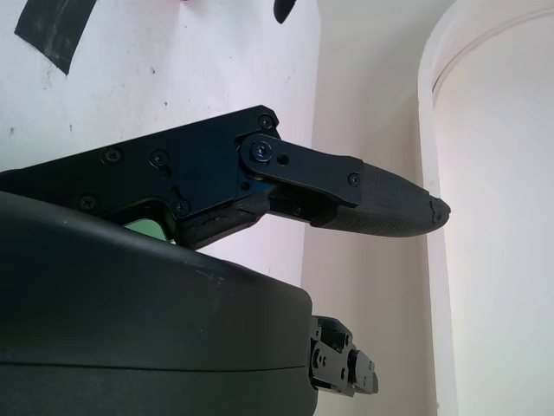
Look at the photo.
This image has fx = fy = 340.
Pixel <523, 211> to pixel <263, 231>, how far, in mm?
535 mm
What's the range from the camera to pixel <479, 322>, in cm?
60.9 cm
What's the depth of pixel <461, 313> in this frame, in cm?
62.2 cm
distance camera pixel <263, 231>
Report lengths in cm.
47.7 cm
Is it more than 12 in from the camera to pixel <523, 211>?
yep
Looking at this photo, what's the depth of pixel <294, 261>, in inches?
24.8 in
